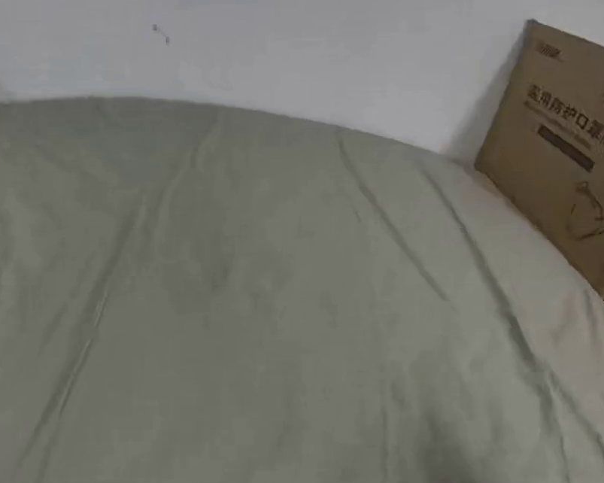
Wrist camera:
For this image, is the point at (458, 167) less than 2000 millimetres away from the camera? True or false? True
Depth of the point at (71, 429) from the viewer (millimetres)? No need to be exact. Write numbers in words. Two hundred forty-five millimetres
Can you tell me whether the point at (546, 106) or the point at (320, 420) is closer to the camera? The point at (320, 420)
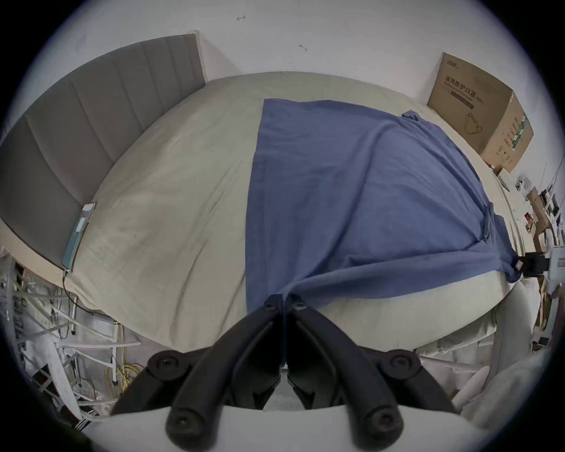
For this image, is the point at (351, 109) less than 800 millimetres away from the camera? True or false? True
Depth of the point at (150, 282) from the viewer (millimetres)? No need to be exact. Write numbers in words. One hundred forty-six millimetres
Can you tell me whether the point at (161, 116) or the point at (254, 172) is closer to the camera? The point at (254, 172)
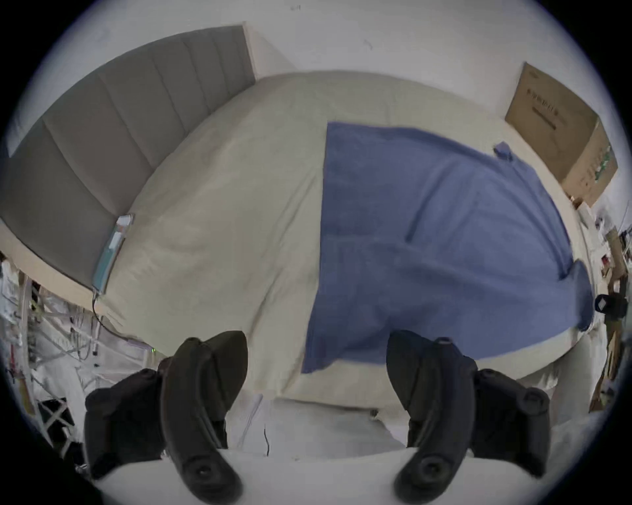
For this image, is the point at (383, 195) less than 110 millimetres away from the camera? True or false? False
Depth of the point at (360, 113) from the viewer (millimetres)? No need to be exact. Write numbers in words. Three hundred fifty-seven millimetres
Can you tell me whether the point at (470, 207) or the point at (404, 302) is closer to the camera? The point at (404, 302)
